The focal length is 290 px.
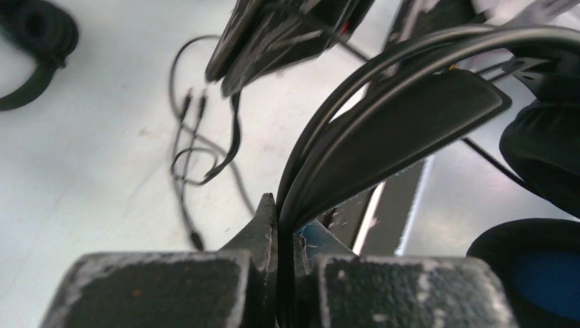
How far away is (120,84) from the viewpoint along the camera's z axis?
402 millimetres

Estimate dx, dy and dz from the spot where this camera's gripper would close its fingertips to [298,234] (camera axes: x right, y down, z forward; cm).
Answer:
(0.4, 0.4, -5.7)

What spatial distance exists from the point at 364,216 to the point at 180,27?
0.399 m

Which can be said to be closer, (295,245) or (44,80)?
(295,245)

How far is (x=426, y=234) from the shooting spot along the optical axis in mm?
478

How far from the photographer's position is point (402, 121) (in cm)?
9.5

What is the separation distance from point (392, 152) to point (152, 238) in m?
0.371

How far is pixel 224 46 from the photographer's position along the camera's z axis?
6.46 inches

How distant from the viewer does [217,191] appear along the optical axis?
1.346ft

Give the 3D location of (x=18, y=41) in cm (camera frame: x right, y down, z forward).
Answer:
(-32.6, -14.7, 34.9)

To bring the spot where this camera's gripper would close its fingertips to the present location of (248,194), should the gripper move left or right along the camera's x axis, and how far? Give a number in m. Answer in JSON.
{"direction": "left", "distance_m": 0.060}

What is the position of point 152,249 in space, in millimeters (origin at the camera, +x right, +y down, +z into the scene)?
(-180, 109, 377)

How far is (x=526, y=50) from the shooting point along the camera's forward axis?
95 mm

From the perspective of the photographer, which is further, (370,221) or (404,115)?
(370,221)

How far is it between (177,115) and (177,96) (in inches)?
1.17

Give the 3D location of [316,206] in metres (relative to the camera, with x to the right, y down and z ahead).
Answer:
(0.008, 0.013, 0.096)

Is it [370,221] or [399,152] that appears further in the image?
[370,221]

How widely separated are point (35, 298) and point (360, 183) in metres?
0.429

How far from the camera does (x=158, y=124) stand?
0.406m

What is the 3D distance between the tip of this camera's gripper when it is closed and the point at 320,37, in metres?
0.101

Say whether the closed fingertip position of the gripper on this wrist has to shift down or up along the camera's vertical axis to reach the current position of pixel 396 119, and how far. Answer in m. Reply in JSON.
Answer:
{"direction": "up", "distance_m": 0.032}

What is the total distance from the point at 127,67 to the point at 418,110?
0.431m

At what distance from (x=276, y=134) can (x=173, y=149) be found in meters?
0.148

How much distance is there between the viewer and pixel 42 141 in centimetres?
36.7

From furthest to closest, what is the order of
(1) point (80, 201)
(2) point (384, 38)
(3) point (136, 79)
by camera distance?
(2) point (384, 38) → (3) point (136, 79) → (1) point (80, 201)

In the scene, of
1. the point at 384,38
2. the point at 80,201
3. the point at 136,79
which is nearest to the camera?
the point at 80,201

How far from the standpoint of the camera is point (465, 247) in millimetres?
490
